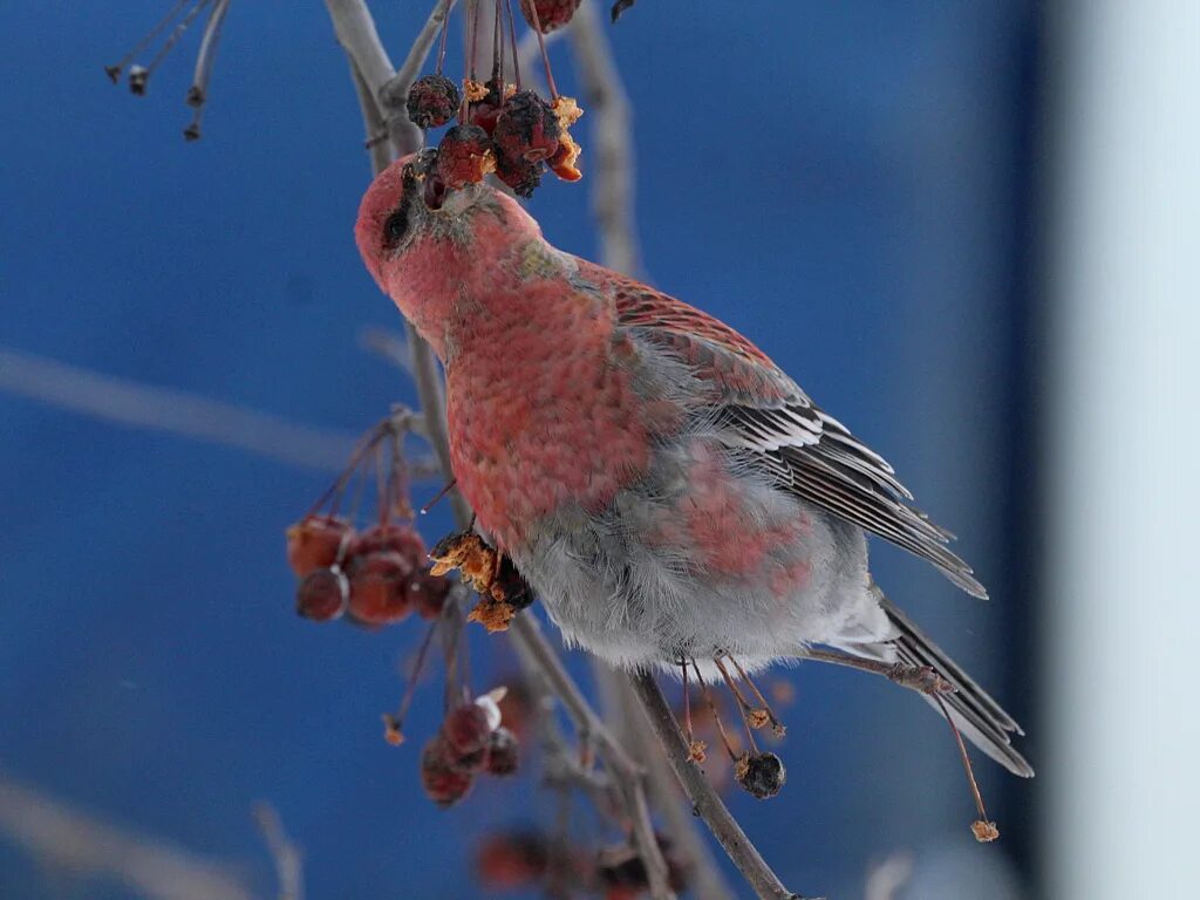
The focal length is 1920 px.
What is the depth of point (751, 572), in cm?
44.6
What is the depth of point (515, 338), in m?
0.433
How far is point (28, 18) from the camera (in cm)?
59.1
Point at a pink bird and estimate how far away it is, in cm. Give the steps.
Pixel: (653, 455)
Edges: (360, 210), (1033, 771)
Span in pixels = √((1033 - 360)² + (771 - 210)²) = 876 px
Real span ≈ 20.0 cm
Distance from the camera = focal length · real span / span in pixels = 1920 · 20.0 / 876 = 43.8 cm
